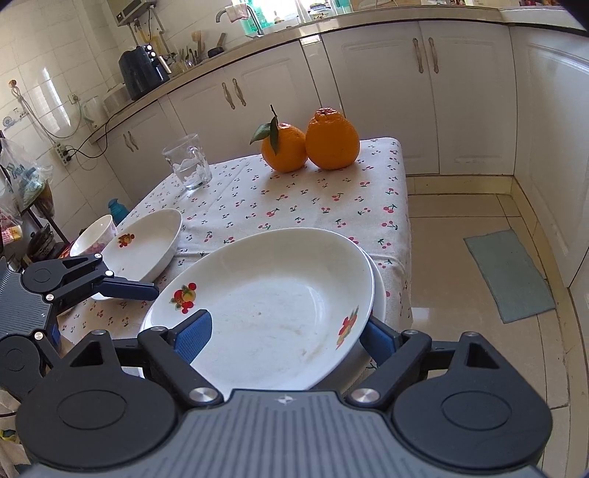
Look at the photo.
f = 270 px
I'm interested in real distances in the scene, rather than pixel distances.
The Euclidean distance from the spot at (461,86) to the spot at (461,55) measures 127mm.
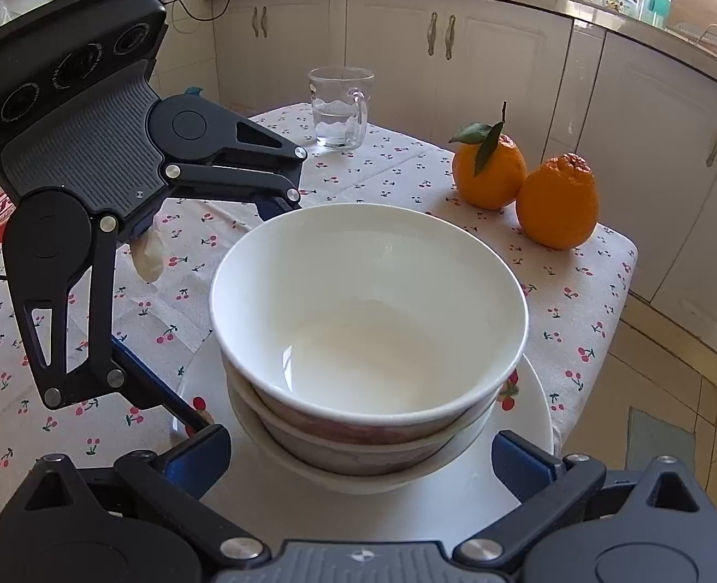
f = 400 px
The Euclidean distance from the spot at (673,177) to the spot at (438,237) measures 1007mm.
